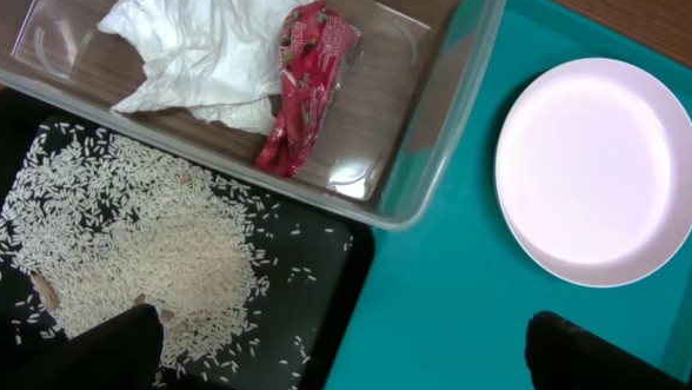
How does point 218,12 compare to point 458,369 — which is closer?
point 218,12

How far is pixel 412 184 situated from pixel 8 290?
0.979ft

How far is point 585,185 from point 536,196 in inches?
1.85

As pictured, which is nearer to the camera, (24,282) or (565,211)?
(24,282)

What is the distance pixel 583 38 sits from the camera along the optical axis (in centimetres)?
32.4

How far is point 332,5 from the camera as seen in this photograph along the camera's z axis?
0.991 ft

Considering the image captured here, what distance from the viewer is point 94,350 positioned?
0.071 m

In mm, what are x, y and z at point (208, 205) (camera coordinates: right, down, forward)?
(-104, 8, 290)

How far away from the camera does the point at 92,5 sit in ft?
0.933

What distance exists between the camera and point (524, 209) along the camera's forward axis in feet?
1.043

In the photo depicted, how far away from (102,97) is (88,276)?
0.134 metres

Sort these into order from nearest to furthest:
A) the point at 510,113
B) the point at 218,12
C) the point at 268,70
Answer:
the point at 218,12 < the point at 268,70 < the point at 510,113

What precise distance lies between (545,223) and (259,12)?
28.2 centimetres

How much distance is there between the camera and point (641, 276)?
0.313 meters

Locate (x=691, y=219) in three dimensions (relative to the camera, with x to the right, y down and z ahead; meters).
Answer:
(0.293, 0.021, 0.320)

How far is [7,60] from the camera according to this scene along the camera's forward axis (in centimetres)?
27.7

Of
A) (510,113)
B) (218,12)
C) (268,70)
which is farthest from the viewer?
(510,113)

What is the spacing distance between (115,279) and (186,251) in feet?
0.180

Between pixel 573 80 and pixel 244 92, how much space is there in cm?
27.1

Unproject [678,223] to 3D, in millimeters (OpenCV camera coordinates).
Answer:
(284, 24, 323)

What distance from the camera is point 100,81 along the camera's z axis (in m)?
0.285

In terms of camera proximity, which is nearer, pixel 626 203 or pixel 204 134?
pixel 204 134

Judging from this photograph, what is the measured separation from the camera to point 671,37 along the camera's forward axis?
346mm
